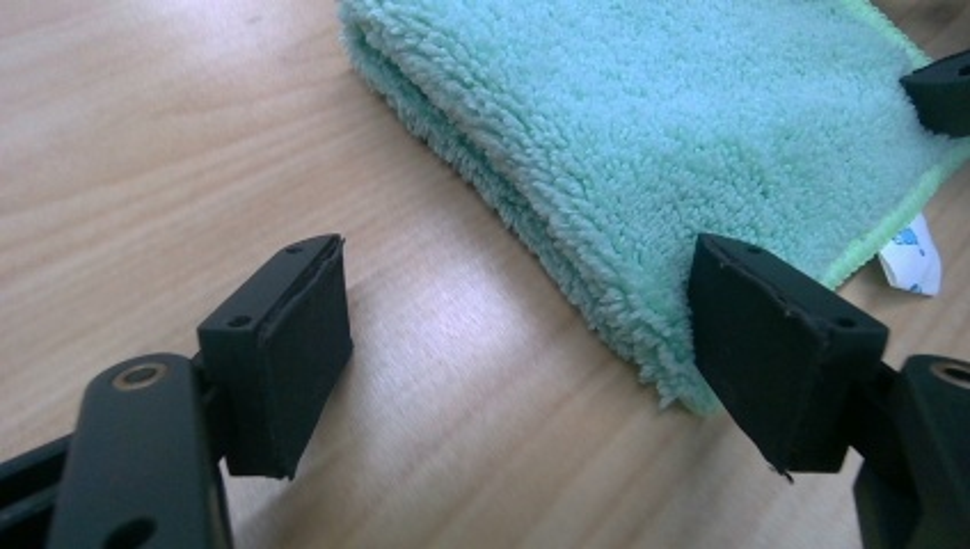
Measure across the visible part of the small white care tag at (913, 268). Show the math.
Physical span ~ 1.6 cm
Endpoints: (899, 231), (923, 293)
Span in pixels = sqrt((923 - 899)**2 + (293 - 231)**2) = 66 px
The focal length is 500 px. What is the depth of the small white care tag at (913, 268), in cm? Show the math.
Depth = focal length * physical span / span in pixels = 500 * 1.6 / 66 = 12.1 cm
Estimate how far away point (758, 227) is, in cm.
9.7
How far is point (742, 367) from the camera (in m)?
0.078
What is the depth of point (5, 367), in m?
0.096
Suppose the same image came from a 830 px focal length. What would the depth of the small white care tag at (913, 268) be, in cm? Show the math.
Depth = focal length * physical span / span in pixels = 830 * 1.6 / 66 = 20.1 cm
